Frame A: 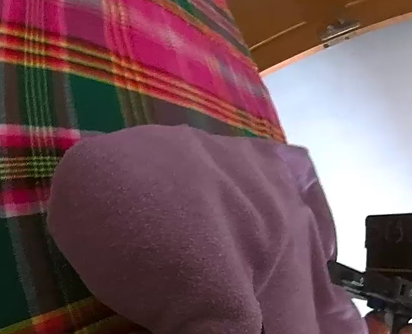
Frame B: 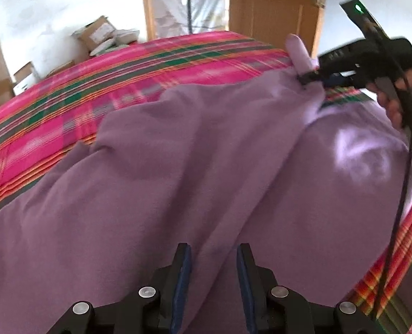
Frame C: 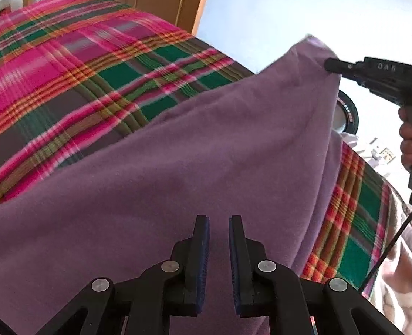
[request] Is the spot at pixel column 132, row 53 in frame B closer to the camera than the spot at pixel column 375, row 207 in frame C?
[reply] No.
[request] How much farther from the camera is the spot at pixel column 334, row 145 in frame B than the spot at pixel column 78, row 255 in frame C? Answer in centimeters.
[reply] 9.6 cm.
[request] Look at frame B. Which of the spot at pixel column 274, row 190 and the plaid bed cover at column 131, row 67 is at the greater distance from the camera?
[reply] The plaid bed cover at column 131, row 67.
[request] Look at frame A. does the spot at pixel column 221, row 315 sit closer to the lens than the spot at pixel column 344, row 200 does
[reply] Yes.
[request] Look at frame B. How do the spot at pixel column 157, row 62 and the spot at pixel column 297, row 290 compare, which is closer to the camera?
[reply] The spot at pixel column 297, row 290.
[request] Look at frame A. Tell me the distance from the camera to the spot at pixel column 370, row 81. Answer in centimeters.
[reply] ~144.4 cm.
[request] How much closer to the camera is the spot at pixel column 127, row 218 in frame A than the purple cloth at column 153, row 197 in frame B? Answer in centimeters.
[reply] 5.5 cm.
